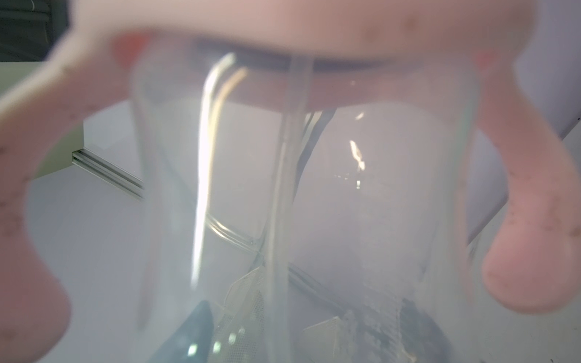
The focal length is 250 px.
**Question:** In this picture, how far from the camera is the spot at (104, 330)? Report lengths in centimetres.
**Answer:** 45.4 cm, roughly.

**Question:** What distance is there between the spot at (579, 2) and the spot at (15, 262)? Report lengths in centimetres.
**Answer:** The distance is about 60.1 cm.

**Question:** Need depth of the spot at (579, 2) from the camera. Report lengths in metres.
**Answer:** 0.315 m, roughly.

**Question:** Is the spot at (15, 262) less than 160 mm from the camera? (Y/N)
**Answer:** Y.

